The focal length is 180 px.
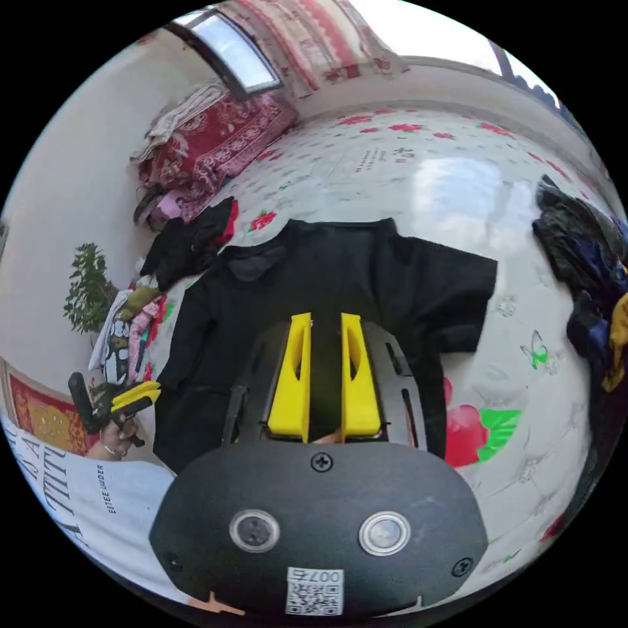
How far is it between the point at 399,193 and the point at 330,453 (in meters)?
0.46

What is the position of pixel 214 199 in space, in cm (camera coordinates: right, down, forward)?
(-56.5, -68.5, 80.7)

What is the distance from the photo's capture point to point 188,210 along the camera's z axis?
2.639ft

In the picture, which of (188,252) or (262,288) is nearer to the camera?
(262,288)

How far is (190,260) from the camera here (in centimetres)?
48.3

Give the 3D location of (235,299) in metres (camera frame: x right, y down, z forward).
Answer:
(-0.167, -0.049, 0.361)

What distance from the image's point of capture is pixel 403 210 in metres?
0.30

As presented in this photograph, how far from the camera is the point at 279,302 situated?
0.31 metres

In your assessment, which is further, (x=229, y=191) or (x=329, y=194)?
(x=229, y=191)

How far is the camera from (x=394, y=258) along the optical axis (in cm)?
25.9

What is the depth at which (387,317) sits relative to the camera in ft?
0.76

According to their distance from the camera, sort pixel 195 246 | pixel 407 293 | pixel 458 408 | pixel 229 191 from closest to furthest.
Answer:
pixel 458 408 < pixel 407 293 < pixel 195 246 < pixel 229 191

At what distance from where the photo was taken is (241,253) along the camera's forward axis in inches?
15.88

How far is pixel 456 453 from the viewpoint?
14.4 cm

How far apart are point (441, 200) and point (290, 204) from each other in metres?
0.38

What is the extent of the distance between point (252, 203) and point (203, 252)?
25.9 cm

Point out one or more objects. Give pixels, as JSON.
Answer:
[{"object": "outspread sleeve", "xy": [458, 288]}]

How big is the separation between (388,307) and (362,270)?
0.07m
